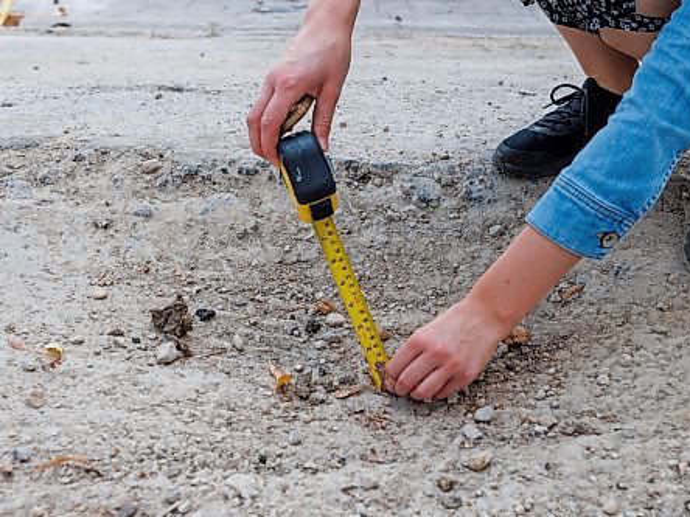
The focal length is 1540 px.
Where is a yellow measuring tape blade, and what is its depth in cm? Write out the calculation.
Pixel: (353, 298)
Edge pixels: (322, 219), (383, 387)
Size in the image = sqrt((383 - 322)^2 + (387 - 219)^2) = 179 px
True size: about 20.7 cm
Distance from the camera = focal length * true size / size in the image = 1540 * 20.7 / 179 = 178.1 cm
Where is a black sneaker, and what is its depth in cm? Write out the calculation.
Pixel: (557, 132)
Edge pixels: (504, 173), (611, 92)
Size in the image = sqrt((611 - 504)^2 + (173 - 92)^2) = 134 px
True size: about 19.2 cm
Distance from the camera = focal length * true size / size in the image = 1540 * 19.2 / 134 = 220.7 cm
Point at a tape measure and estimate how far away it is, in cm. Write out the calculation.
Pixel: (319, 213)
Edge pixels: (291, 114), (384, 387)
Size in the image = sqrt((384 - 291)^2 + (387 - 114)^2) = 288 px
True size: about 31.9 cm
Distance from the camera = focal length * true size / size in the image = 1540 * 31.9 / 288 = 170.6 cm
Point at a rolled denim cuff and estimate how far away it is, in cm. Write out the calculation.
Pixel: (578, 219)
Edge pixels: (536, 204), (620, 236)
Size in the image = sqrt((620 - 536)^2 + (236 - 204)^2) = 90 px
True size: about 9.5 cm
Distance from the camera = focal length * true size / size in the image = 1540 * 9.5 / 90 = 162.6 cm
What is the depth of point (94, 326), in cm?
186.2
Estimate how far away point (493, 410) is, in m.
1.728
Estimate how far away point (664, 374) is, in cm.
176.7
